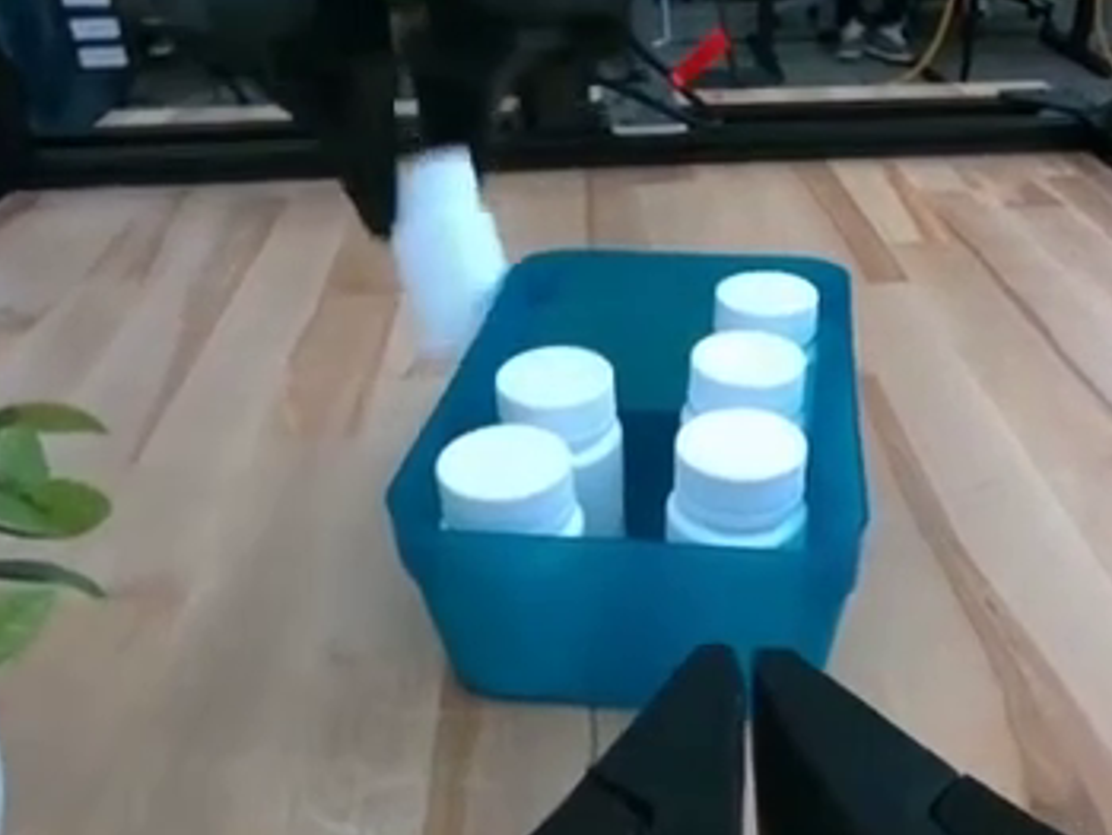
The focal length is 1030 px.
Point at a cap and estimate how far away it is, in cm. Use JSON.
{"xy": [557, 382], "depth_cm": 31.2}
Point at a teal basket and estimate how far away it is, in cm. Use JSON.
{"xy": [570, 614], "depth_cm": 27.1}
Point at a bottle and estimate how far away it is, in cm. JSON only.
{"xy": [741, 449], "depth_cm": 27.7}
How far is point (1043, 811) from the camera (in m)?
0.270
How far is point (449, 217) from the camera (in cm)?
37.9
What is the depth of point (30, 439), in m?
0.228
